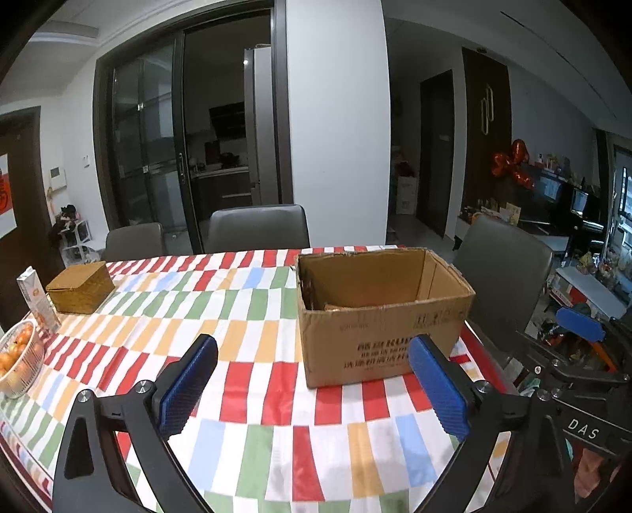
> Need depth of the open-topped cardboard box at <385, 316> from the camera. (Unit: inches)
10.3 in.
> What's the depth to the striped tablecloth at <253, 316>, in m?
0.481 m.
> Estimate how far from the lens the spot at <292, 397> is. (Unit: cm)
31.5 cm.
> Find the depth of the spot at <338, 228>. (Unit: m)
1.535 m.
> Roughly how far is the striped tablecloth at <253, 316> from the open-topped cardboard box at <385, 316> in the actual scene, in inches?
11.9 in.
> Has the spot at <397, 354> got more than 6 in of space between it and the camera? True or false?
True.
